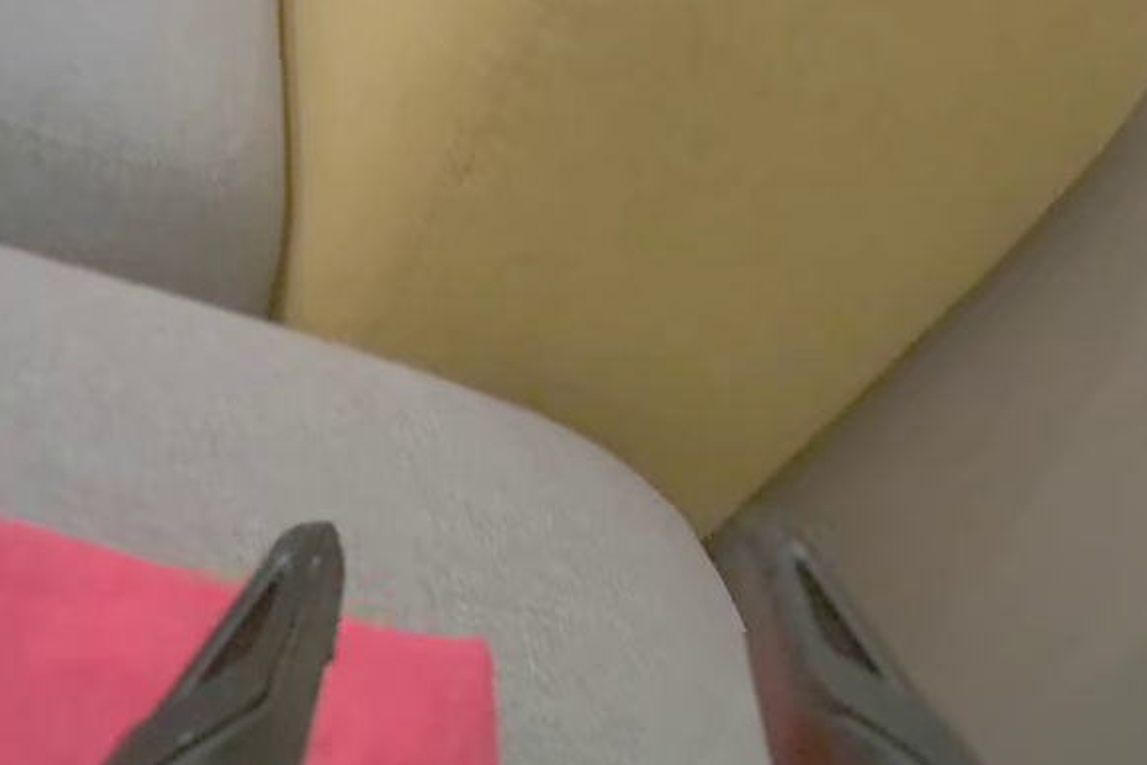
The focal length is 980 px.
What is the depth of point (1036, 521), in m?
0.489
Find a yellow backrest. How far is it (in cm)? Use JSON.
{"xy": [682, 34], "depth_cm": 36.8}
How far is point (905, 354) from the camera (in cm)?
55.9
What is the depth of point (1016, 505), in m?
0.498
